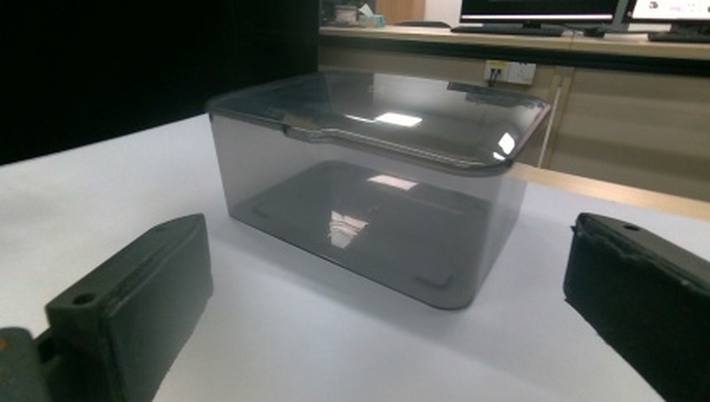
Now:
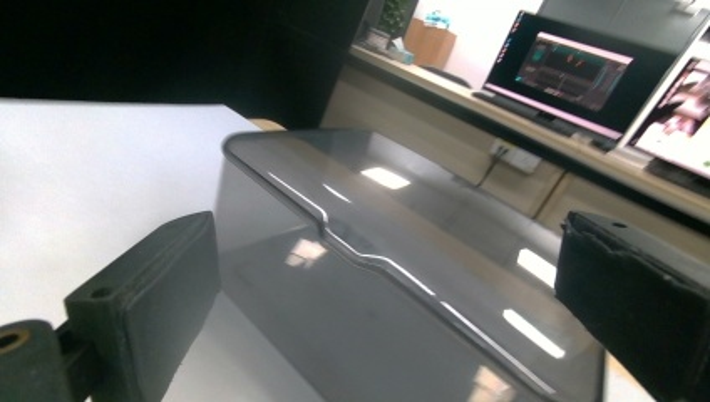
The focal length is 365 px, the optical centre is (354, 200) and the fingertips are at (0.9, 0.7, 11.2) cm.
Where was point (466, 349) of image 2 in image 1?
[411, 162]
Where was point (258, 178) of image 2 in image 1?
[235, 115]
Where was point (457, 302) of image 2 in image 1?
[400, 137]
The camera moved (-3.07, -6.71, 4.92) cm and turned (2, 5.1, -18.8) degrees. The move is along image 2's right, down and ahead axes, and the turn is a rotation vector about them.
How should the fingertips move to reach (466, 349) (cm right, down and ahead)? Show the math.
Same point in image 1: (411, 162)
Lens distortion: small
With the camera's turn undone = (411, 162) rotated by (-2, -5.1, 18.8) degrees = (386, 190)
Shift in y = 190 - 349 = -159 px
Pixels from centre = 190 - 200 = -10 px
Depth = (focal length × move down - pixels from centre × move ahead) / shift = (365 × (-6.71) - (-10) × 4.92) / (-159) = (-2449.15 - (-49.2)) / (-159) = -2399.95 / (-159) = 15.1 cm
Right of the camera = (x - centre x) × depth / focal length = (466 - 354) × 15.1 / 365 = 4.6 cm
Down from the camera = (y - centre y) × depth / focal length = (349 - 200) × 15.1 / 365 = 6.2 cm
Offset = (right, down, depth) - fingertips = (4.6, 6.2, 15.1) - (0.9, 0.7, 11.2) = (3.7, 5.5, 3.9) cm
Would closing now pinch that exact spot? no
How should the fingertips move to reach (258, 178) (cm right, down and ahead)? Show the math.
Same point in image 1: (235, 115)
Lens distortion: small
With the camera's turn undone = (235, 115) rotated by (-2, -5.1, 18.8) degrees = (233, 86)
Shift in y = 86 - 178 = -92 px
Pixels from centre = 86 - 200 = -114 px
Depth = (focal length × move down - pixels from centre × move ahead) / shift = (365 × (-6.71) - (-114) × 4.92) / (-92) = (-2449.15 - (-560.88)) / (-92) = -1888.27 / (-92) = 20.5 cm
Right of the camera = (x - centre x) × depth / focal length = (258 - 354) × 20.5 / 365 = -5.4 cm
Down from the camera = (y - centre y) × depth / focal length = (178 - 200) × 20.5 / 365 = -1.2 cm
Offset = (right, down, depth) - fingertips = (-5.4, -1.2, 20.5) - (0.9, 0.7, 11.2) = (-6.3, -1.9, 9.3) cm
Would closing now pinch that exact spot? no
